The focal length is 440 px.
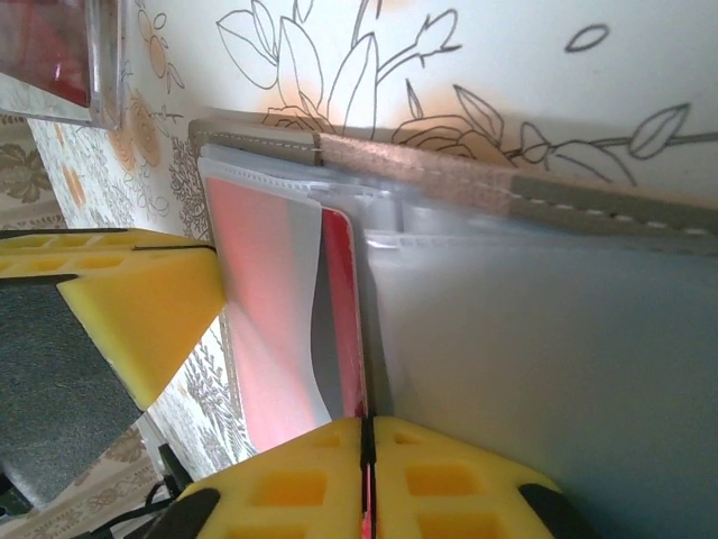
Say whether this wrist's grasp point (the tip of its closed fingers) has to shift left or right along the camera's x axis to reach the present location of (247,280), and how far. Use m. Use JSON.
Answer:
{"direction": "left", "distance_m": 0.031}

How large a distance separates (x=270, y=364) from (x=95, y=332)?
4.3 centimetres

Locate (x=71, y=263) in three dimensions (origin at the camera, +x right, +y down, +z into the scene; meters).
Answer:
(-0.070, -0.001, 0.104)

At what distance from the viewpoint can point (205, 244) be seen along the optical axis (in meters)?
0.127

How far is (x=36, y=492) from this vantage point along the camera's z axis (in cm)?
10.1

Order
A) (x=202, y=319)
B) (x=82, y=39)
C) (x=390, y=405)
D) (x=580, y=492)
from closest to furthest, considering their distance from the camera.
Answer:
1. (x=580, y=492)
2. (x=390, y=405)
3. (x=202, y=319)
4. (x=82, y=39)

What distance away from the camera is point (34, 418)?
0.096 metres

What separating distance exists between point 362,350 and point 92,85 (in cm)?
16.0

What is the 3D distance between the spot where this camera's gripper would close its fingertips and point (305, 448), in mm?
22

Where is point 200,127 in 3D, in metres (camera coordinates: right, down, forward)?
(-0.046, -0.040, 0.124)

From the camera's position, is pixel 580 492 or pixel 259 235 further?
pixel 259 235

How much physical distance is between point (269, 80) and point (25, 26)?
11.3 centimetres

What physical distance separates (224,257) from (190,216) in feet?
0.168

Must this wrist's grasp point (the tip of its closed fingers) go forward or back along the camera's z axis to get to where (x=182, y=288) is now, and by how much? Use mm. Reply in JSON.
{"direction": "forward", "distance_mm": 20}

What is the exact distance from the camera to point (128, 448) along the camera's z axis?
67.6 centimetres

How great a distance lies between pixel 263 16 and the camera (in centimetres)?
8.7

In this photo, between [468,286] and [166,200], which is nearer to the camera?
[468,286]

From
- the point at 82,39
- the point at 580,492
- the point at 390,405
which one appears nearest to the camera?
the point at 580,492

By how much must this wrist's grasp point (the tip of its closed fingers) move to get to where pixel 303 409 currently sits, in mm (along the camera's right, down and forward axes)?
(-17, 1, 21)

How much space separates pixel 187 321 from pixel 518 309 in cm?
8.7

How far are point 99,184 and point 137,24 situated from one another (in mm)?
164

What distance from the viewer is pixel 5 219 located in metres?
0.509

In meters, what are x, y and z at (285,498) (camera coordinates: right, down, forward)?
(-0.012, 0.036, 0.068)

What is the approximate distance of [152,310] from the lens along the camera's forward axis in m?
0.105

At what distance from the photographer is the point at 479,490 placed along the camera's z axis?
64 mm

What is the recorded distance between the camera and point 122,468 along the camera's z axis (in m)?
0.677

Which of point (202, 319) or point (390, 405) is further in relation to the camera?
point (202, 319)
